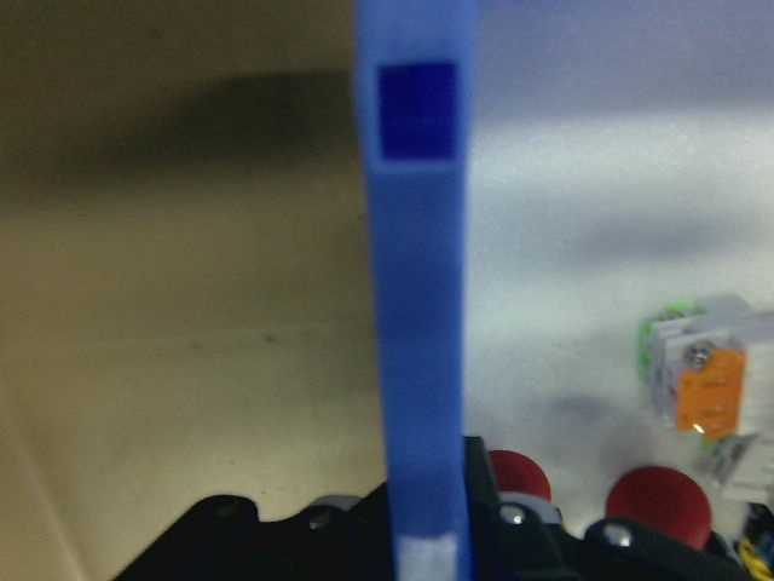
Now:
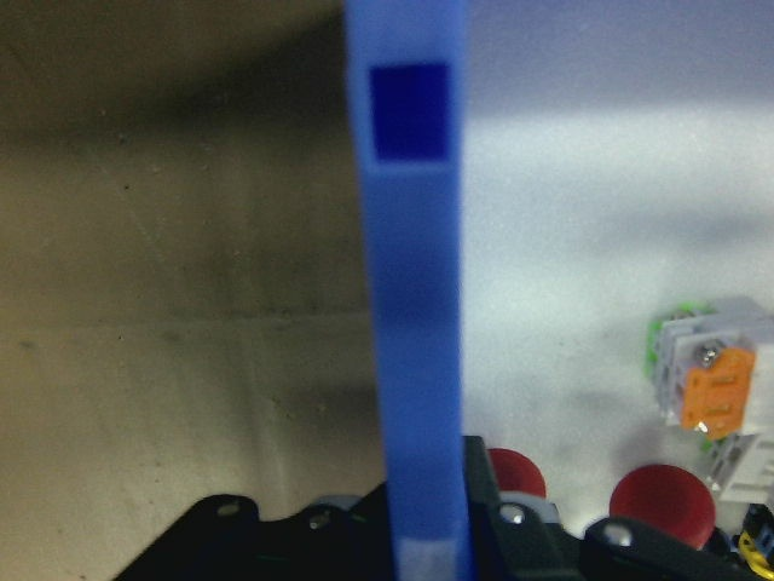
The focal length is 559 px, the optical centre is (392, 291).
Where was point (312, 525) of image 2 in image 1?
on the gripper
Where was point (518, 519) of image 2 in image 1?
on the gripper
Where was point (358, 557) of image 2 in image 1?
on the gripper
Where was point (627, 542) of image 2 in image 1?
on the gripper
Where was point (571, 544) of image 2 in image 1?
on the gripper
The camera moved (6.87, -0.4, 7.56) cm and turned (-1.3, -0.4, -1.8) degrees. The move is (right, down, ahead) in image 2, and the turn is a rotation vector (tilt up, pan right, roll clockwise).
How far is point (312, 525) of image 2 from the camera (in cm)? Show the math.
Match in image 1: it moves with the camera, so can't triangulate
Estimated depth: about 10.8 cm
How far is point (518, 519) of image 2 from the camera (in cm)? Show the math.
Match in image 1: it moves with the camera, so can't triangulate
Estimated depth: about 10.0 cm
